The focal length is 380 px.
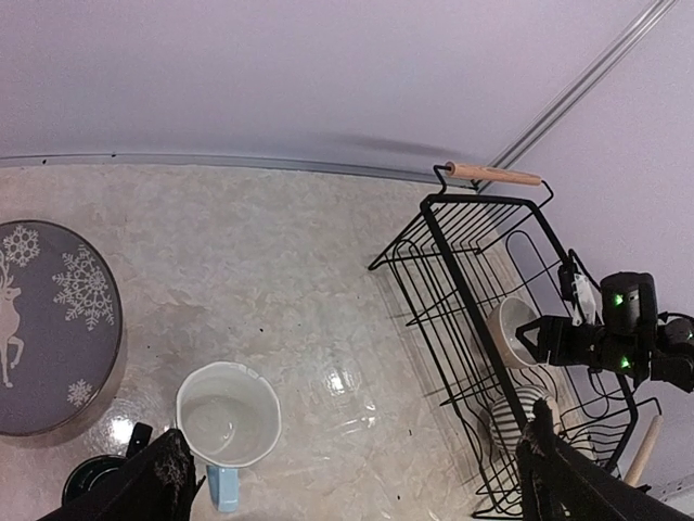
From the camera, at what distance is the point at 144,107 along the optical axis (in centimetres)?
42.4

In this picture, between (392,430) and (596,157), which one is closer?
(392,430)

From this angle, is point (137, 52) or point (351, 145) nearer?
point (137, 52)

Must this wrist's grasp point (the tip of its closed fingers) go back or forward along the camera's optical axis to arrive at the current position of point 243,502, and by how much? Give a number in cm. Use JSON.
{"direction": "forward", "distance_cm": 22.4}

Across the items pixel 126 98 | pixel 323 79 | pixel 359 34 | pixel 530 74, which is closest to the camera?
pixel 126 98

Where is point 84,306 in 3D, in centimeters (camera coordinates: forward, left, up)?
(30.2, 25.0, -4.3)

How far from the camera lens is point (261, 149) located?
57.5cm

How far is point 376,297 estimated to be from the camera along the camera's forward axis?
1.767 ft

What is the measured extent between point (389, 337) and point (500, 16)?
1.658 ft

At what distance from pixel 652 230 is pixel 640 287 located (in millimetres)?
344

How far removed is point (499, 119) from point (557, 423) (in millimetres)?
598

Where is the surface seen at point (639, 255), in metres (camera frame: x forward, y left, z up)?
(0.596, -0.567, 0.011)

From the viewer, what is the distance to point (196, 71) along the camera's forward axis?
1.338 ft

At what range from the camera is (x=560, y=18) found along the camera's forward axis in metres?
0.49

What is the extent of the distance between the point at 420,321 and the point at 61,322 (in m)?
0.46

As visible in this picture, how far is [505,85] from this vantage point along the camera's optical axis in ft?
2.00

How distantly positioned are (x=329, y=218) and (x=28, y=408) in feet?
1.52

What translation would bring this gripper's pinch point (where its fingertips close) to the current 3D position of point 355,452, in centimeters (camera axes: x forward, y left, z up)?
(30.8, -0.7, -16.7)

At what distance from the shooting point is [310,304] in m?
0.48

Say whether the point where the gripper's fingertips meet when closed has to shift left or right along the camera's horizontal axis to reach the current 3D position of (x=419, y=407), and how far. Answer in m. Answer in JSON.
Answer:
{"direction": "right", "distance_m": 0.093}

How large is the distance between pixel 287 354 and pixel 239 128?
0.33 metres

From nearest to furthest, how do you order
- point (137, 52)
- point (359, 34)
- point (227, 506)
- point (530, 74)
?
point (227, 506)
point (137, 52)
point (359, 34)
point (530, 74)

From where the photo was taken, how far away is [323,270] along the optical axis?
519mm

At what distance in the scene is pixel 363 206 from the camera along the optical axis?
626 mm

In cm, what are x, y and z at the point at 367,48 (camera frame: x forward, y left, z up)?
(46.7, -2.6, 29.0)

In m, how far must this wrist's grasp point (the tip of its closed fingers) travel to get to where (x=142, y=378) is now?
0.33
